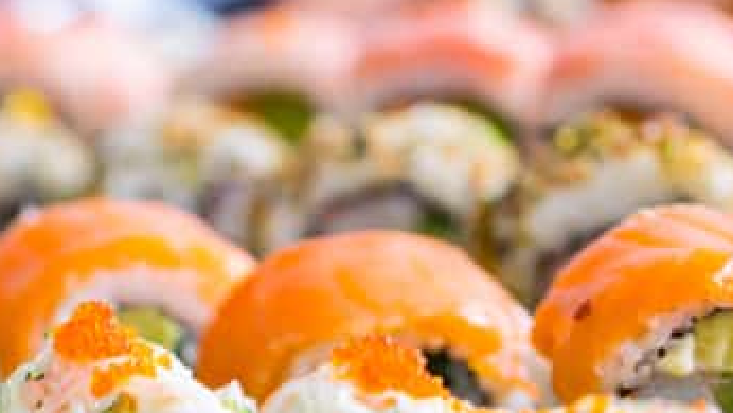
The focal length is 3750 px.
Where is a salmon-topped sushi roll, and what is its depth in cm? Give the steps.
Position in the image: (365, 308)
Opposite edges: (217, 312), (526, 325)
Span in pixels = sqrt((526 - 217)**2 + (325 - 312)**2) = 309 px
Physical span ~ 5.0 cm
Distance = focal length * physical span / span in pixels = 3750 * 5.0 / 309 = 60.7 cm
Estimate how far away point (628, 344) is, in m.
0.59
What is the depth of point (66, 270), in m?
0.66
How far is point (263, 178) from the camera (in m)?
0.77
